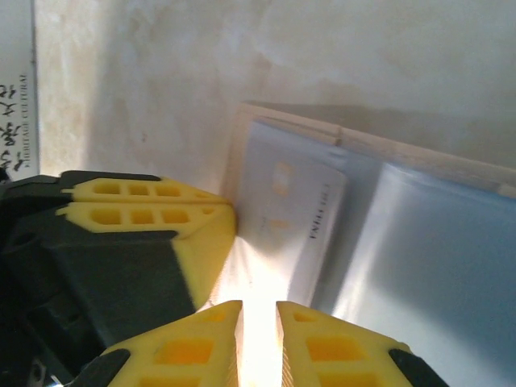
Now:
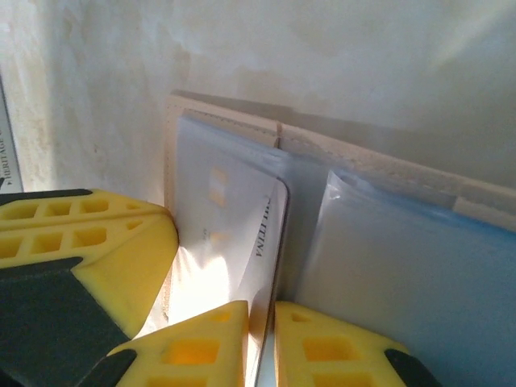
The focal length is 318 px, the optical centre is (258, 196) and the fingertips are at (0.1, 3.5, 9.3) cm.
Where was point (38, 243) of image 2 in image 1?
[133, 215]
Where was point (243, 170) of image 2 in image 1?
[306, 164]
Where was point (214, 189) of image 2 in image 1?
[277, 180]
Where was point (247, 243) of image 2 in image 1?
[304, 227]
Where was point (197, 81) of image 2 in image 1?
[275, 87]
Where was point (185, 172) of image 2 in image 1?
[250, 165]
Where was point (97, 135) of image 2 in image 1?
[148, 127]
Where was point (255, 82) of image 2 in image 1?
[336, 93]
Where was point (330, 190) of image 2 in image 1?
[384, 180]
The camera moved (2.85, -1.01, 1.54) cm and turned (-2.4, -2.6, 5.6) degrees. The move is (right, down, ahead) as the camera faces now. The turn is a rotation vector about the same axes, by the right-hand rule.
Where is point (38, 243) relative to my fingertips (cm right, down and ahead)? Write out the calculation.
In image 1: (133, 215)
Lens distortion: small
With the camera's turn undone = (133, 215) rotated by (2.4, 2.6, -5.6) degrees = (151, 213)
Parallax in x = 151 - 38 = 113 px
Pixels from centre = 151 - 258 = -107 px
Depth = (focal length · move right - pixels from centre · move ahead) / parallax = (318 · 2.85 - (-107) · 1.54) / 113 = (906.3 - (-164.78)) / 113 = 1071.08 / 113 = 9.5 cm
Right of the camera = (x - centre x) · depth / focal length = (38 - 258) · 9.5 / 318 = -6.6 cm
Down from the camera = (y - centre y) · depth / focal length = (243 - 196) · 9.5 / 318 = 1.4 cm
Offset = (right, down, depth) - fingertips = (-6.6, 1.4, 9.5) - (0.1, 3.5, 9.3) = (-6.7, -2.1, 0.2) cm
If I closed now, would that point be between the fingertips? no
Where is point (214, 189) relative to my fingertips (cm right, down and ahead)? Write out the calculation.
In image 1: (277, 180)
Lens distortion: small
With the camera's turn undone = (277, 180) rotated by (2.4, 2.6, -5.6) degrees = (289, 164)
Parallax in x = 289 - 214 = 75 px
Pixels from centre = 289 - 258 = 31 px
Depth = (focal length · move right - pixels from centre · move ahead) / parallax = (318 · 2.85 - 31 · 1.54) / 75 = (906.3 - 47.74) / 75 = 858.56 / 75 = 11.4 cm
Right of the camera = (x - centre x) · depth / focal length = (214 - 258) · 11.4 / 318 = -1.6 cm
Down from the camera = (y - centre y) · depth / focal length = (189 - 196) · 11.4 / 318 = -0.3 cm
Offset = (right, down, depth) - fingertips = (-1.6, -0.3, 11.4) - (0.1, 3.5, 9.3) = (-1.7, -3.8, 2.1) cm
If I closed now, would that point be between the fingertips? no
